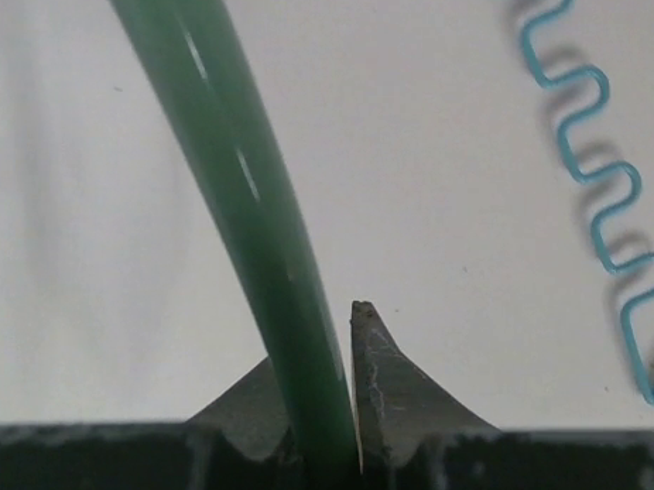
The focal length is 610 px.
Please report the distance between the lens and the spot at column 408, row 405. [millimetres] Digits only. 83
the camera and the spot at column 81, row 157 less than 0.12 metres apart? no
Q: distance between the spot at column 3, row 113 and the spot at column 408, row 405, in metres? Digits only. 0.21
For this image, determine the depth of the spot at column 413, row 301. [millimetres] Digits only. 272
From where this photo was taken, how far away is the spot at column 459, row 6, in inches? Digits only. 11
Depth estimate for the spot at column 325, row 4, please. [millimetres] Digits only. 257
